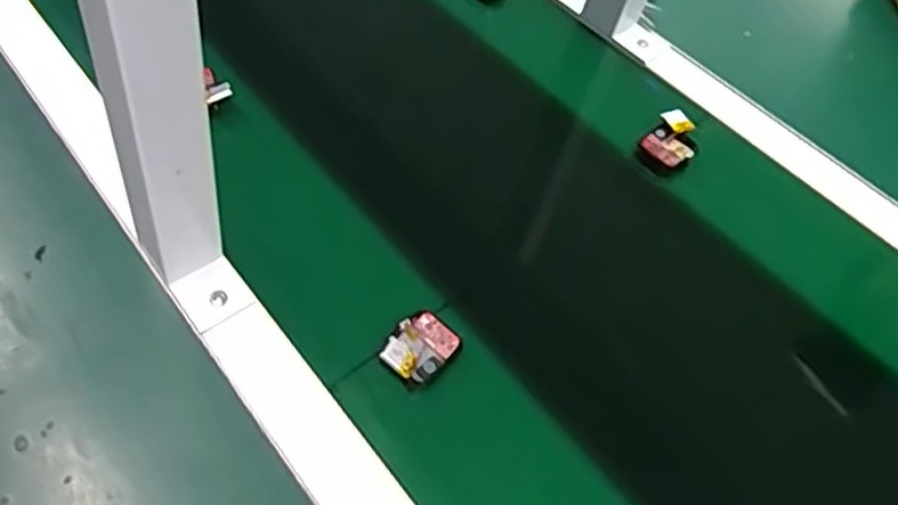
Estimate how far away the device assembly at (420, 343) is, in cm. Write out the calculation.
Edges: (444, 322), (396, 374)
Real size ≈ 4.3 cm
Apparent size = sqrt((444 - 396)^2 + (374 - 322)^2) = 71 px
Focal length ≈ 750 px
Depth = focal length * real size / apparent size = 750 * 4.3 / 71 = 45.4 cm
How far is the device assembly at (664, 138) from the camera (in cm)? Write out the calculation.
Edges: (690, 119), (650, 167)
Real size ≈ 5.0 cm
Apparent size = sqrt((690 - 650)^2 + (167 - 119)^2) = 62 px
Depth = focal length * real size / apparent size = 750 * 5.0 / 62 = 60.5 cm
